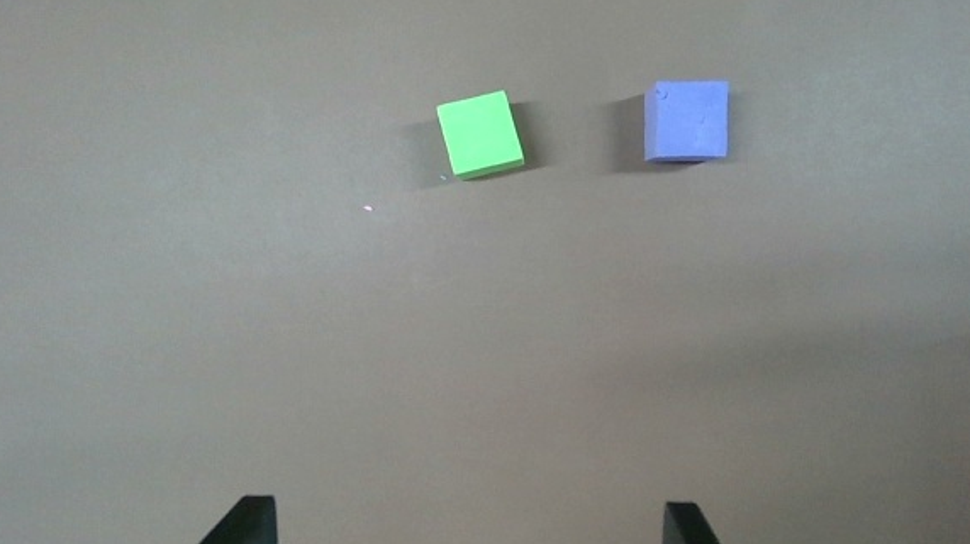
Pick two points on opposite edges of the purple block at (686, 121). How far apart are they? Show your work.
Actual size ≈ 6.5 cm
Opposite edges: (686, 82), (686, 160)
Apparent size = 160 - 82 = 78 px
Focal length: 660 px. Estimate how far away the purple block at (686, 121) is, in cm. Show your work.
Depth = focal length × actual size / apparent size = 660 × 6.5 / 78 = 55.0 cm
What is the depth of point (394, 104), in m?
0.61
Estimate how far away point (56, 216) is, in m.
0.63
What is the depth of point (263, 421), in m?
0.65
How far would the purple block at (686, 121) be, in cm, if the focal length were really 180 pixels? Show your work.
Depth = focal length × actual size / apparent size = 180 × 6.5 / 78 = 15.0 cm
